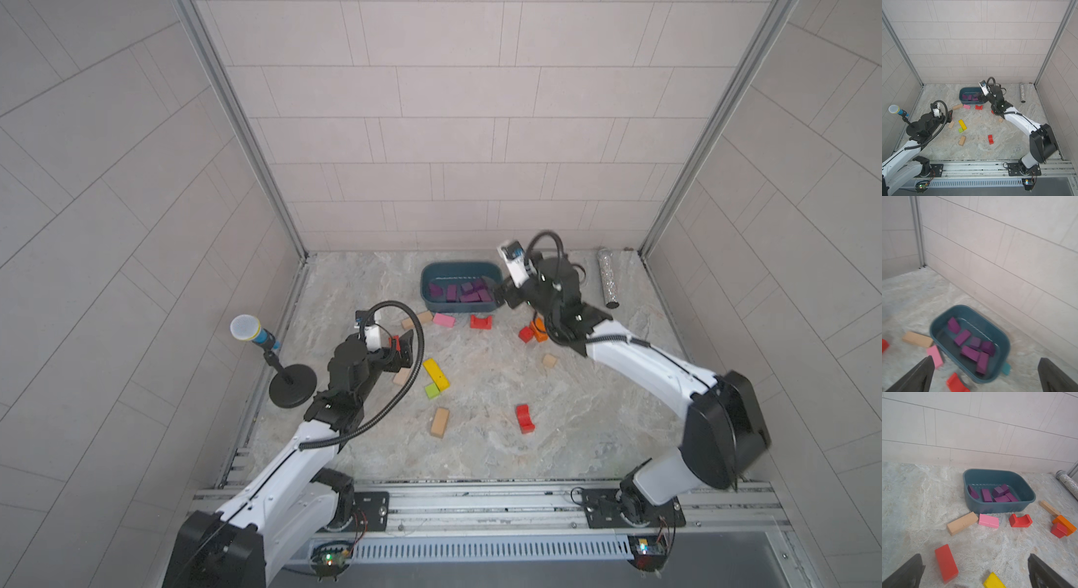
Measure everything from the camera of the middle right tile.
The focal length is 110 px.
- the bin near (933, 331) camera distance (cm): 36.6
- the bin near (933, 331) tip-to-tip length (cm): 25.7
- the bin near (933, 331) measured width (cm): 17.6
